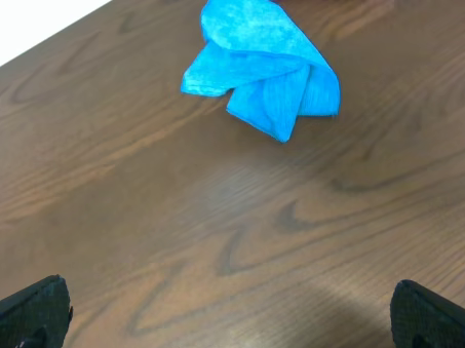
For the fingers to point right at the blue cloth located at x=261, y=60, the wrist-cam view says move up.
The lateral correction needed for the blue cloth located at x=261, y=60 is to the right.
